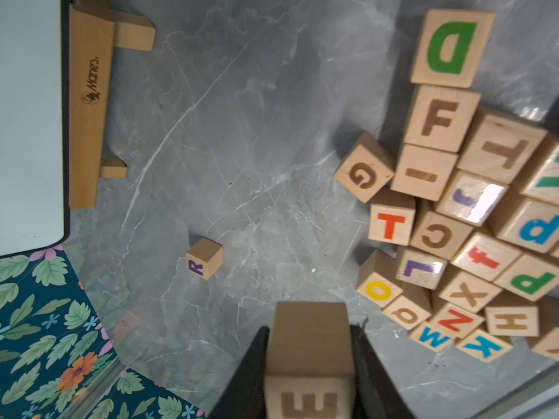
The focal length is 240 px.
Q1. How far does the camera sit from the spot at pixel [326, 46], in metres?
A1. 0.151 m or so.

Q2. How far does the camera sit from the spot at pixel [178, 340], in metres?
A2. 0.519 m or so.

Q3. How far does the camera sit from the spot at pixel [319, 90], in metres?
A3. 0.166 m or so.

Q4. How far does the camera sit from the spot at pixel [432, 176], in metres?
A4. 0.133 m or so.

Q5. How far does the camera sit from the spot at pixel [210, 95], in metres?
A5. 0.205 m or so.

